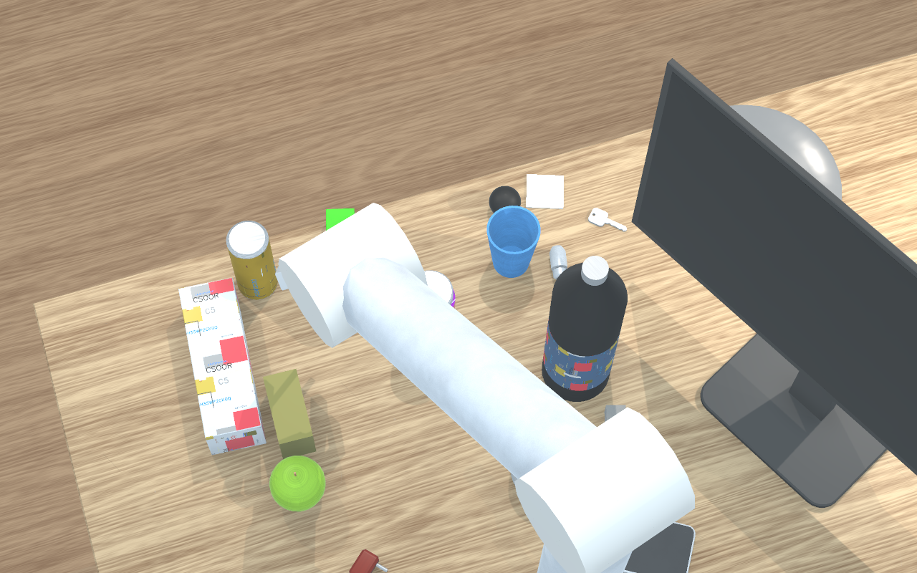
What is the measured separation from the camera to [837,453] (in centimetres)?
212.4

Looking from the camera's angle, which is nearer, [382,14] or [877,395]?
[877,395]

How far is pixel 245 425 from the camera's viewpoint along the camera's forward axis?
2.073m

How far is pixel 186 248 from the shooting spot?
297.0 cm

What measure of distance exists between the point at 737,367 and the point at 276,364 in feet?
1.945

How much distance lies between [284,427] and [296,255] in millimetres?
421

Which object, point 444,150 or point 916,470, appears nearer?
point 916,470

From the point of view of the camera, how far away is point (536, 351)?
7.180 feet

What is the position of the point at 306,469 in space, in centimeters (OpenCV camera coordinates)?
(-18.5, 22.3, 205.6)

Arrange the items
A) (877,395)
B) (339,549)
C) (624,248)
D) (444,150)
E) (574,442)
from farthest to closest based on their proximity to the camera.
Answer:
(444,150), (624,248), (339,549), (877,395), (574,442)

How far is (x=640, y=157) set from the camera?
2.308m

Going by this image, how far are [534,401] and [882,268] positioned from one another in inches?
18.03

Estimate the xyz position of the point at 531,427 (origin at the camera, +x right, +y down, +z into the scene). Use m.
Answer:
(0.064, 0.124, 1.489)

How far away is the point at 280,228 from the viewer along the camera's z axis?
298.7cm

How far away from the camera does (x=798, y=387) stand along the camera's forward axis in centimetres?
212.6

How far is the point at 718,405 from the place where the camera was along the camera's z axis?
7.049ft

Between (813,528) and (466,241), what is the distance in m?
0.583
